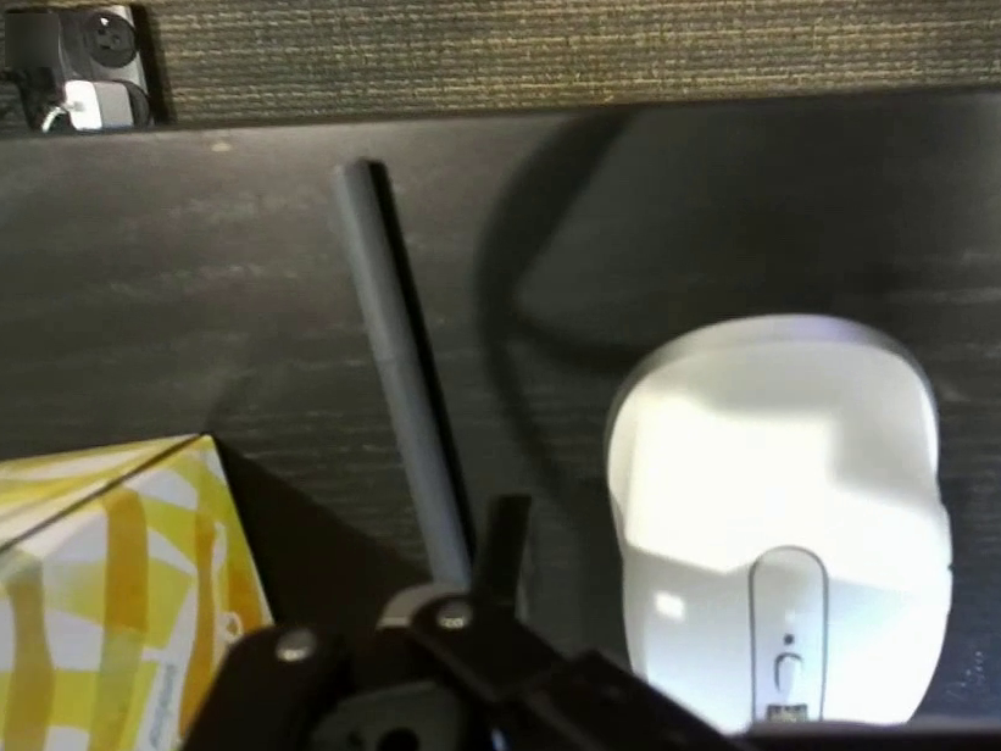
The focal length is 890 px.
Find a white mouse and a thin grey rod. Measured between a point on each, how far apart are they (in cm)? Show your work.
White mouse: at (787, 488), depth ≈ 14.7 cm
Thin grey rod: at (401, 367), depth ≈ 17.2 cm
Difference across the image ≈ 7.2 cm
Depth difference = 17.2 - 14.7 = 2.5 cm
Total distance = sqrt(difference across the image^2 + depth difference^2) = sqrt(7.2^2 + 2.5^2) = 7.6 cm
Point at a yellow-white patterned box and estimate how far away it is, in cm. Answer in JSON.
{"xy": [23, 683], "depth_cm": 12.5}
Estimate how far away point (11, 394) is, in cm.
18.3
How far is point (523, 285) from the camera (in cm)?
17.1
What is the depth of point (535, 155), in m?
0.162
